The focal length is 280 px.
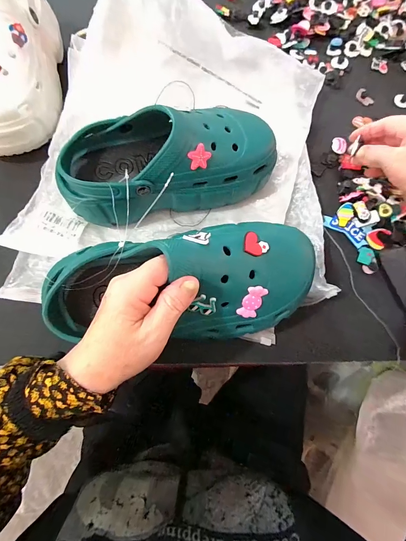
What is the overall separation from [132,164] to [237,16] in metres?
0.37

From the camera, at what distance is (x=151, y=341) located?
195 millimetres

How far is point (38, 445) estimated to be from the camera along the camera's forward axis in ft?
0.81

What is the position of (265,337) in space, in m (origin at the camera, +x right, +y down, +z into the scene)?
(0.075, 0.081, 0.332)

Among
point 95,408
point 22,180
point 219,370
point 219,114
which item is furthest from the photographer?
point 219,370

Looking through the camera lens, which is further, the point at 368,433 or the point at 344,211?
the point at 368,433

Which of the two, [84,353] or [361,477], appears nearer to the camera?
[84,353]

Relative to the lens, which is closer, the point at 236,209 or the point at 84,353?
the point at 84,353

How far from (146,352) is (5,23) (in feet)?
1.32

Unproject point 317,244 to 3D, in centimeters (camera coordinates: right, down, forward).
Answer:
(14.1, -3.2, 34.1)

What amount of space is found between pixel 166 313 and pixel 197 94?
0.31m

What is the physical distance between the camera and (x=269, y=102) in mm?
399

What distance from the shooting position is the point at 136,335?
0.627 ft

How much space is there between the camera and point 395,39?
467 mm

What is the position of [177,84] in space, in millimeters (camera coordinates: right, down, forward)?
(-33, -236, 352)

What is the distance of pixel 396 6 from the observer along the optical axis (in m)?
0.48

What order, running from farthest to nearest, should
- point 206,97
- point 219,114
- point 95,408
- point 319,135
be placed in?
point 319,135 → point 206,97 → point 219,114 → point 95,408

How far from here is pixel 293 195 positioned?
375mm

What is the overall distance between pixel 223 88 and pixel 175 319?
0.33 meters

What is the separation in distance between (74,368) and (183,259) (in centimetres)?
11.3

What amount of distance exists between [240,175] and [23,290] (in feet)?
0.96

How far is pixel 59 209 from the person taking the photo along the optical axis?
35.4cm

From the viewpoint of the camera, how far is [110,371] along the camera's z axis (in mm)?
192
